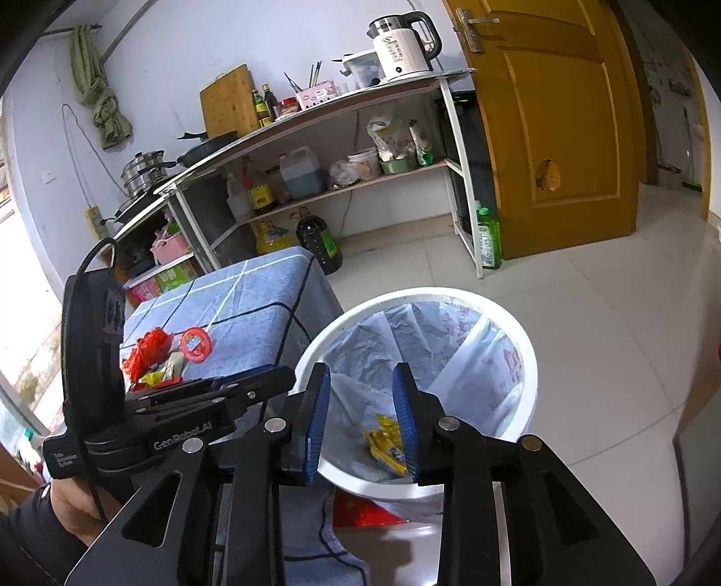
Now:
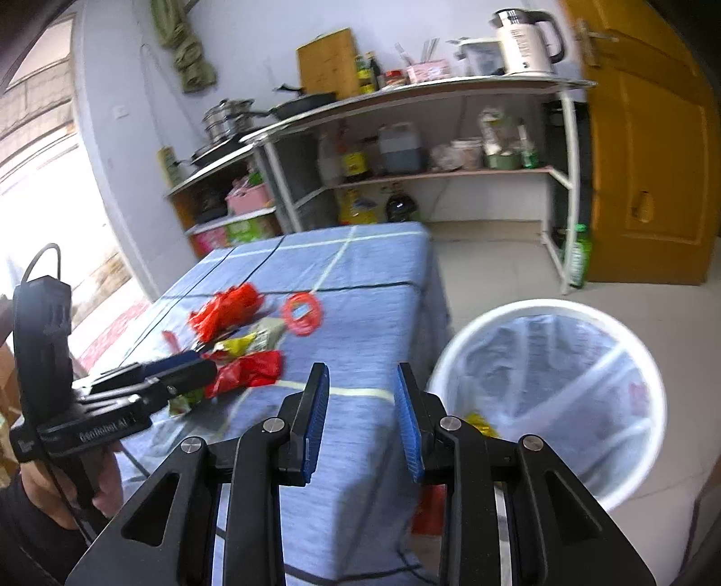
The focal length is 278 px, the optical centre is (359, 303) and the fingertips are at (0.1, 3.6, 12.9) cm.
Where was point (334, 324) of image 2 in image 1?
[220, 349]
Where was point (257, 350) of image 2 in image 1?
[166, 379]
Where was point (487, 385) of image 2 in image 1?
[371, 379]
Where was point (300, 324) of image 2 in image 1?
[194, 353]
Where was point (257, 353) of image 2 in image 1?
[165, 381]
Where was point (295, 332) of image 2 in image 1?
[193, 360]
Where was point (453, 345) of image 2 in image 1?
[310, 350]
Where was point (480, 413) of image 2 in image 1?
[374, 406]
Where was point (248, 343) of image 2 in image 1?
[161, 375]
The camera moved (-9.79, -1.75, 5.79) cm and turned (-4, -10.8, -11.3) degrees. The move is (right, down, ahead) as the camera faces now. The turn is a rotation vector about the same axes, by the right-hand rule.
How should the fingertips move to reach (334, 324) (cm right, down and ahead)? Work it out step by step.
Match in image 1: (220, 349)
Lens distortion: too large to triangulate
Depth ≈ 31.0 cm
Right of the camera = (x − centre x) × depth ÷ focal length = (334 − 359) × 31.0 ÷ 278 = -2.8 cm
Down from the camera = (y − centre y) × depth ÷ focal length = (324 − 303) × 31.0 ÷ 278 = 2.3 cm
From the fingertips = (right, down, depth) − fingertips = (-2.8, 2.3, 31.0) − (0.1, 3.6, 12.9) = (-2.9, -1.3, 18.1) cm
Would closing now pinch that exact spot? no
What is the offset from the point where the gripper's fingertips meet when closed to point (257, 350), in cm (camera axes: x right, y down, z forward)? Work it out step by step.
Match in image 1: (166, 379)
Lens distortion: too large to triangulate
Depth ≈ 28.3 cm
Right of the camera ≈ -10.9 cm
Down from the camera ≈ 5.1 cm
From the fingertips = (right, down, depth) − fingertips = (-10.9, 5.1, 28.3) − (0.1, 3.6, 12.9) = (-11.0, 1.5, 15.4) cm
Would closing now pinch that exact spot? no
